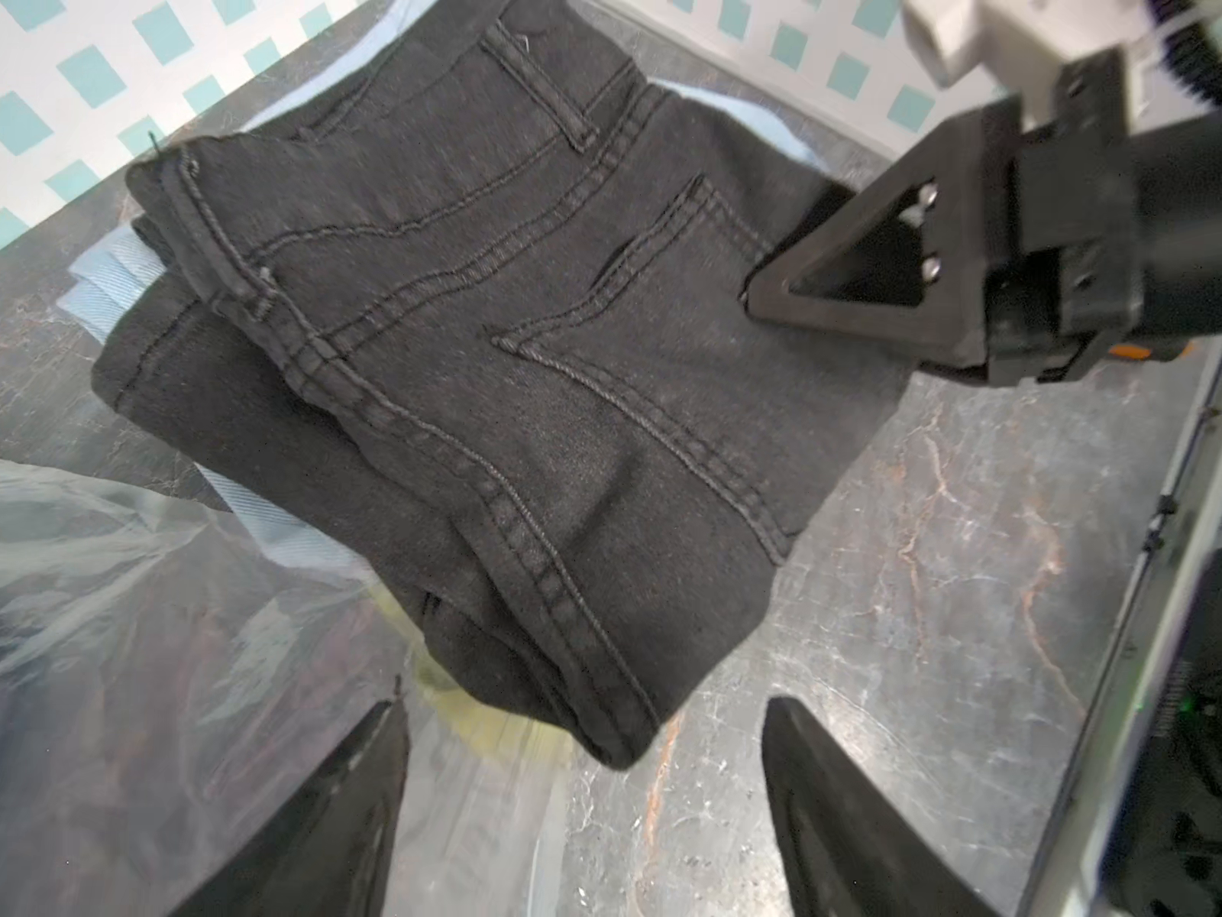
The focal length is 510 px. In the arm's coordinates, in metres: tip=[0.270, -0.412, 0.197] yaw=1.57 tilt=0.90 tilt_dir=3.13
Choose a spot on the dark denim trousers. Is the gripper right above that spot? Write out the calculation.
Dark denim trousers: at (444, 335)
Going straight down, the gripper lands at: (574, 722)
Offset right in the picture ≈ -0.045 m
Offset up in the picture ≈ 0.114 m
Picture right, in the arm's axes = (cos(yaw), sin(yaw)) = (cos(1.57), sin(1.57)) = (0.001, 1.000)
Picture up, in the arm's axes = (-sin(yaw), cos(yaw)) = (-1.000, 0.001)
Move = offset right * picture right + offset up * picture up = -0.045 * (0.001, 1.000) + 0.114 * (-1.000, 0.001) = (-0.114, -0.045) m
New position = tip + move = (0.270, -0.412) + (-0.114, -0.045) = (0.156, -0.457) m
Distance to move = sqrt((-0.114)^2 + (-0.045)^2) = 0.123 m
Lined up (within 0.02 m)? 0.123 >= 0.02, so no
